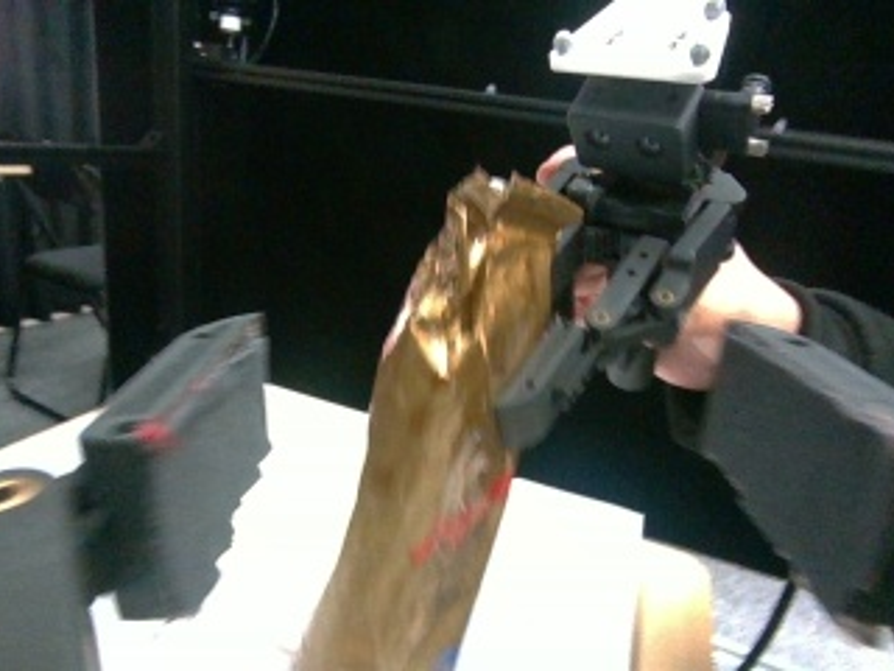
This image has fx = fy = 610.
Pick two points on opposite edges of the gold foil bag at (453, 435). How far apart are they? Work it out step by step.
Real span ~ 4.8 cm
Opposite edges: (370, 413), (516, 453)
Span in pixels = sqrt((516 - 370)**2 + (453 - 413)**2) = 151 px
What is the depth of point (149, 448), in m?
0.065
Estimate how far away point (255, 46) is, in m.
1.377
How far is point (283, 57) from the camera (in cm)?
136.7
